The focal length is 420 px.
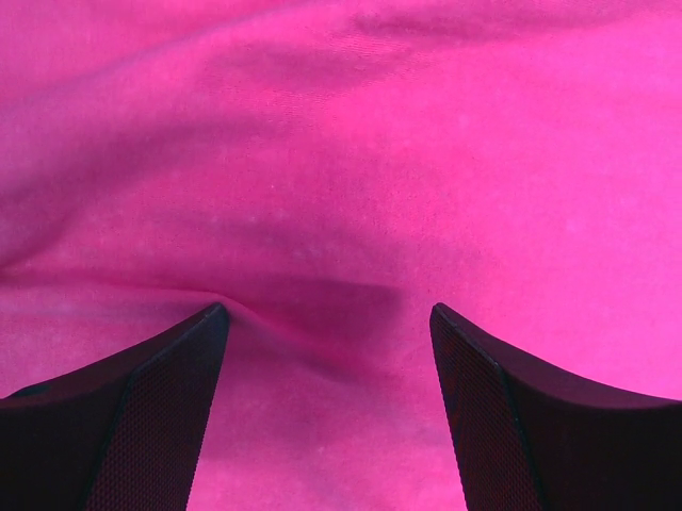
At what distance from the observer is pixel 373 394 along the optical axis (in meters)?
0.17

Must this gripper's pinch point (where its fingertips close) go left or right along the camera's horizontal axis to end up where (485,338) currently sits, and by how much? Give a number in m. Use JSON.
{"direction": "right", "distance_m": 0.043}

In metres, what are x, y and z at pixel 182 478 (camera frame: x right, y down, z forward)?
(-0.043, 0.058, 0.110)

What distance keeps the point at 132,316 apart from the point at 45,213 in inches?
1.68

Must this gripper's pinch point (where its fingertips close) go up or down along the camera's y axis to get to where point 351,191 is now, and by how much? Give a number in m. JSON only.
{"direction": "up", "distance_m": 0.044}

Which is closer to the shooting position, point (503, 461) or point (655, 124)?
point (503, 461)

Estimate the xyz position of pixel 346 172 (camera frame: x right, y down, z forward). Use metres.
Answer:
(0.001, -0.031, 0.148)

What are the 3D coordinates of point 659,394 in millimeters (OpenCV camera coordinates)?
(154, 65, 201)

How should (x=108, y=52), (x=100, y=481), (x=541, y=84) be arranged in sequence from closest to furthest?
(x=100, y=481) → (x=108, y=52) → (x=541, y=84)

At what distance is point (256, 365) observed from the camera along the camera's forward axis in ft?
0.52

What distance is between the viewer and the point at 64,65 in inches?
4.93

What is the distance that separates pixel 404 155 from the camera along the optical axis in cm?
15.1

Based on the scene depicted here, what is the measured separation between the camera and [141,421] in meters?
0.09

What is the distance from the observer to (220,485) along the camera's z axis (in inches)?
6.51

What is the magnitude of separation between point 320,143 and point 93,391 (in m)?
0.10

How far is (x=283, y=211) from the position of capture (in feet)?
0.48

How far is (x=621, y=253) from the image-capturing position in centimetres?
18.0

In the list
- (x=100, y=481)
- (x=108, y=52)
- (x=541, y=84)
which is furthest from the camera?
(x=541, y=84)

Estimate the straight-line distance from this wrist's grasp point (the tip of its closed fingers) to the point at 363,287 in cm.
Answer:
1.9

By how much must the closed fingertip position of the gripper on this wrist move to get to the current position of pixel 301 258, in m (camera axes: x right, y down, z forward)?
(-0.009, -0.020, 0.004)

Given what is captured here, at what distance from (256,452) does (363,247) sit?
93 millimetres

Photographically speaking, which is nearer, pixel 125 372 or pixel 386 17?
pixel 125 372

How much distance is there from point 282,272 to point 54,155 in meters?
0.08

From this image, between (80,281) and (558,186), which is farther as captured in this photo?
(558,186)

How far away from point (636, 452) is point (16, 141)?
0.512 feet

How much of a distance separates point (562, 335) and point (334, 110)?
0.14 meters

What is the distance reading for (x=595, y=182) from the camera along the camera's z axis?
0.562 feet
